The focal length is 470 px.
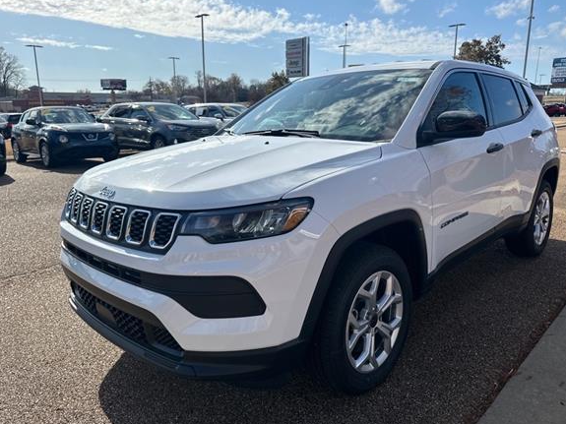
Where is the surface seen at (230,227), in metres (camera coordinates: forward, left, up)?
(2.02, 0.22, -0.07)

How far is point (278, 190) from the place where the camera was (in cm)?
210

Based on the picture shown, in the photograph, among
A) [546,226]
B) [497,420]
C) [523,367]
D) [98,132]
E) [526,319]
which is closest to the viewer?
[497,420]

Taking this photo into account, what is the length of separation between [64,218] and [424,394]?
235 centimetres

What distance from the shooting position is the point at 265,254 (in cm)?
199

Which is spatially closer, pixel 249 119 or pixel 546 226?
pixel 249 119

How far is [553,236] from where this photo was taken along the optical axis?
5532mm

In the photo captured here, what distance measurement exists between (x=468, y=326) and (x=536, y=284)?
45.2 inches

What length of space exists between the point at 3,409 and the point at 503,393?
108 inches

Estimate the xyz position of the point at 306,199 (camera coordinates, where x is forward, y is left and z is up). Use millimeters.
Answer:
(2109, -106, 58)

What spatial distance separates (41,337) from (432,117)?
307cm

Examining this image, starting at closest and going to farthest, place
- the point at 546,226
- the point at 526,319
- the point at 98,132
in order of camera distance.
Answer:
the point at 526,319 < the point at 546,226 < the point at 98,132

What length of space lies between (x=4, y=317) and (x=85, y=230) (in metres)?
1.68

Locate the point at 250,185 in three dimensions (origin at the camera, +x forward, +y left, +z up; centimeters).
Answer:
(214, 15, 12)

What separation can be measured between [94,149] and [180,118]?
2.65 meters

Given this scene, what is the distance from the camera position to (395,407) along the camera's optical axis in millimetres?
2490

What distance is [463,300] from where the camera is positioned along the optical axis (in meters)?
3.78

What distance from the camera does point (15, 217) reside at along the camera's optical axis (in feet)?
22.0

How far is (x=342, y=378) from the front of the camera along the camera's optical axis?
7.81 feet

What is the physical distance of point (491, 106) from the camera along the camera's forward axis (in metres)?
3.88

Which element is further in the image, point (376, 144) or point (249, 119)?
point (249, 119)

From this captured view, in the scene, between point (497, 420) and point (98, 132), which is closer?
point (497, 420)

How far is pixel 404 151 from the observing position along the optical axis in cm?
273
